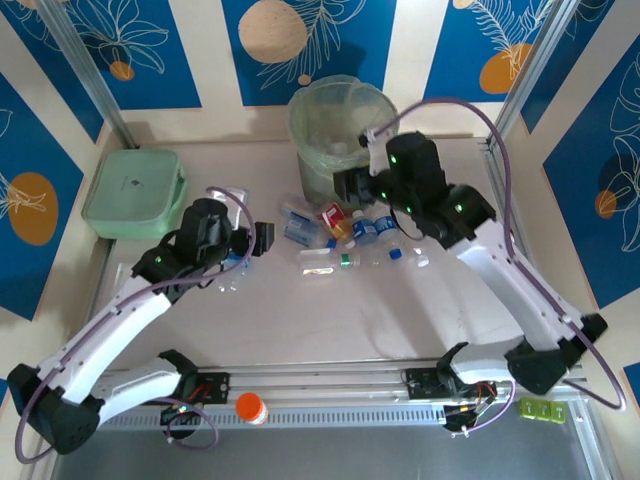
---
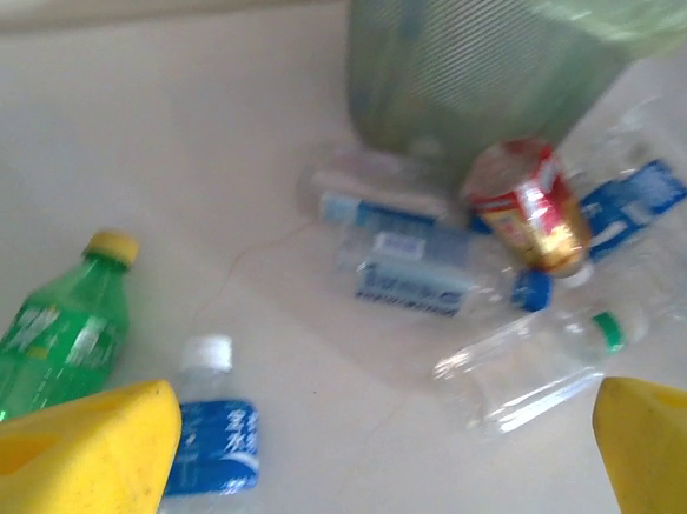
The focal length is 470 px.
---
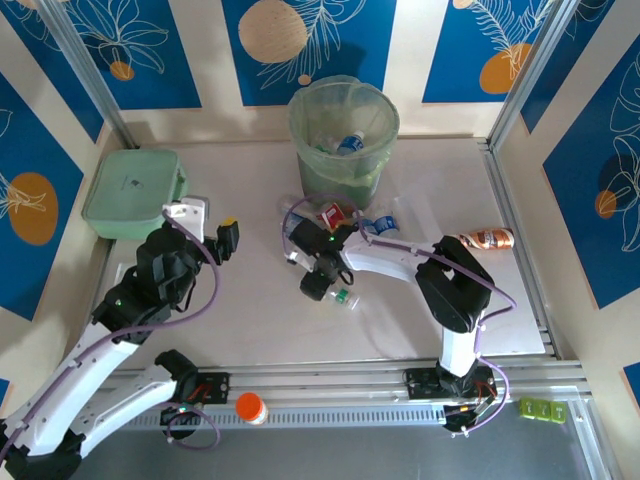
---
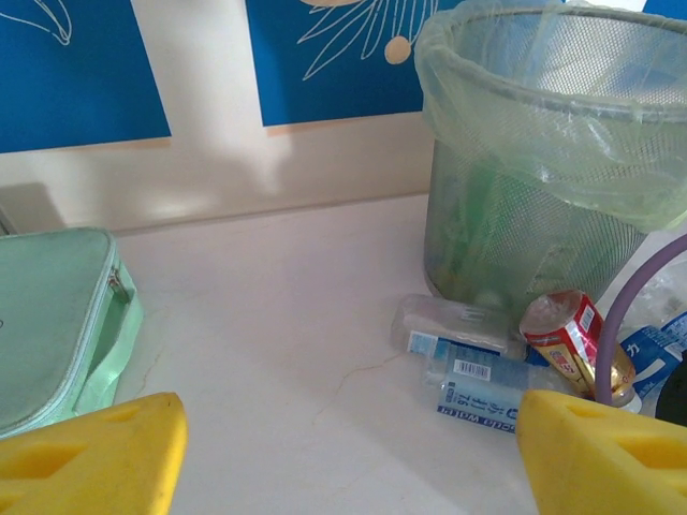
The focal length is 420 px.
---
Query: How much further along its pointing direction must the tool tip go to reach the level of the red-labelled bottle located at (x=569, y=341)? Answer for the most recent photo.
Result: 22 cm.
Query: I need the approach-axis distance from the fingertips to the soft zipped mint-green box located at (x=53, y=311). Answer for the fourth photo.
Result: 26 cm.
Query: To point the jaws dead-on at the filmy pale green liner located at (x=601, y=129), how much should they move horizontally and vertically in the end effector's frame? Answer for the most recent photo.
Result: Right 17 cm and up 3 cm.
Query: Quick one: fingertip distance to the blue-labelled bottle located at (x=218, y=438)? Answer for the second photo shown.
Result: 19 cm.
